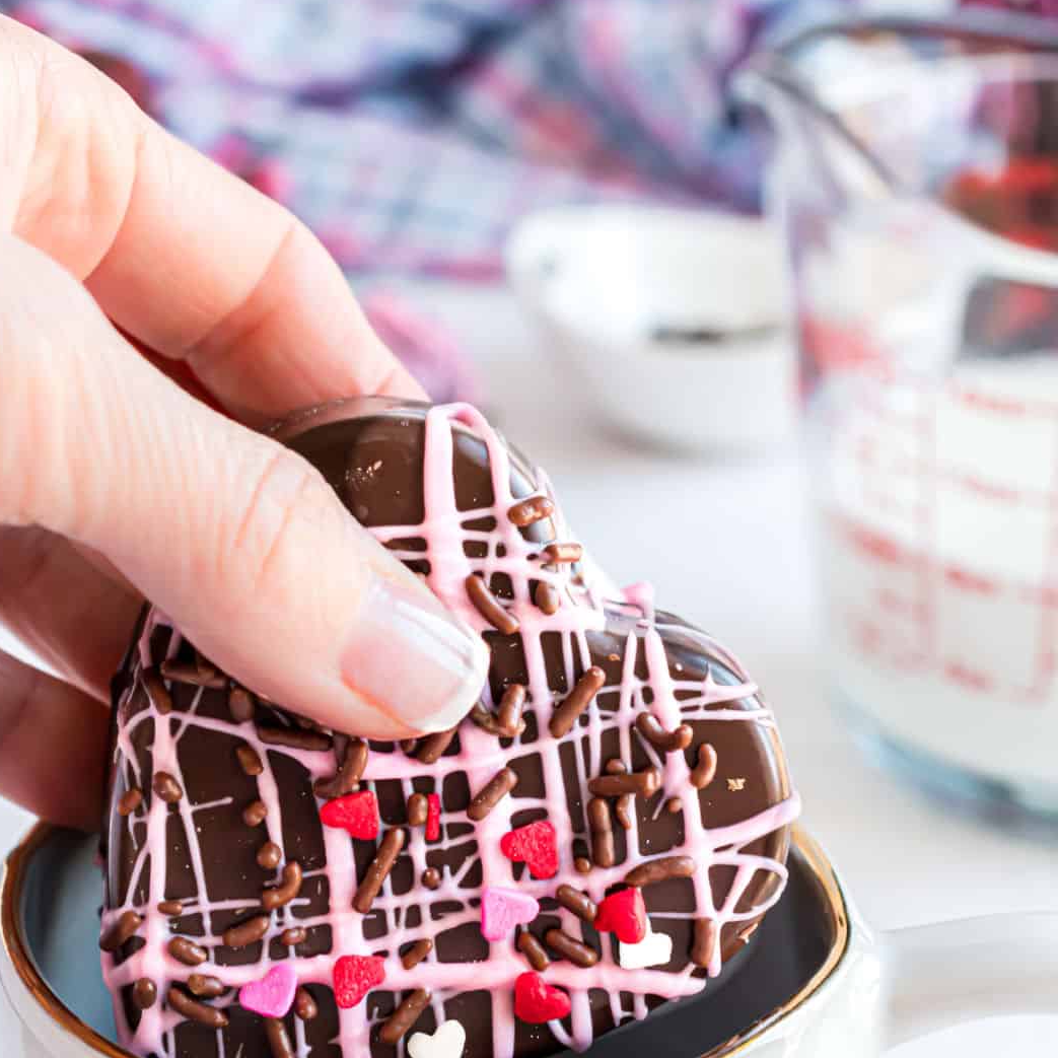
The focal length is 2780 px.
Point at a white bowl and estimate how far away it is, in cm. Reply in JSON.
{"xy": [666, 319], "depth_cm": 71.2}
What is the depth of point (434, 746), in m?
0.286
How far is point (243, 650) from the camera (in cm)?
28.0
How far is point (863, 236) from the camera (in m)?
0.509
